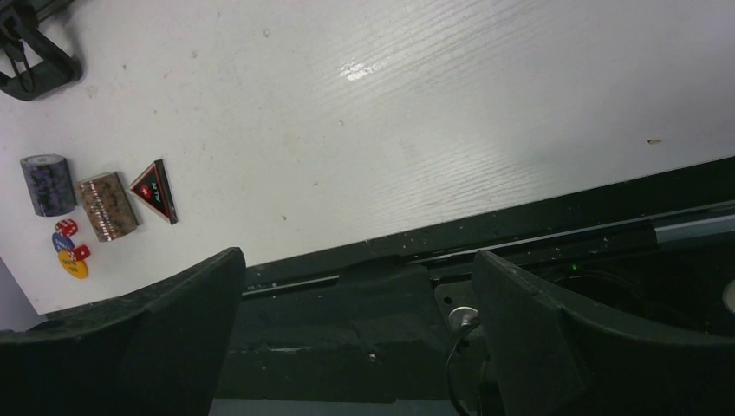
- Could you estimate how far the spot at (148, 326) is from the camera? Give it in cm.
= 8.1
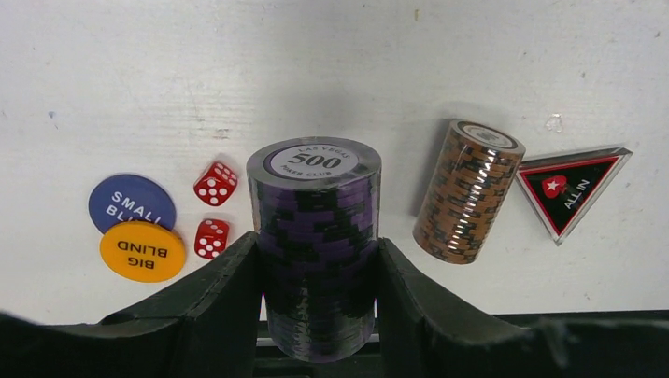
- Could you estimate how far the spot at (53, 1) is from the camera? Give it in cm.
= 18.4
